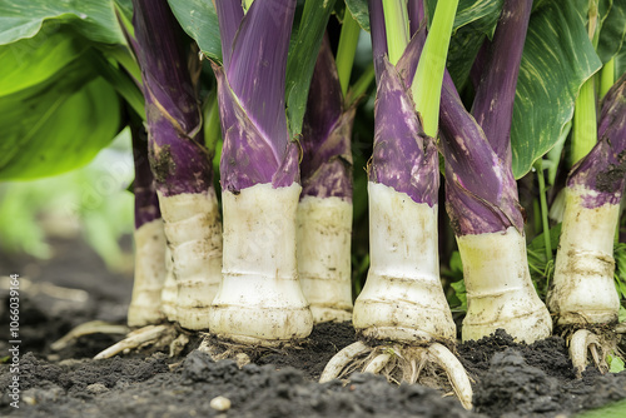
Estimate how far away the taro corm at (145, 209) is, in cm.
106.1
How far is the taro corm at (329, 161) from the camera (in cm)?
98.2
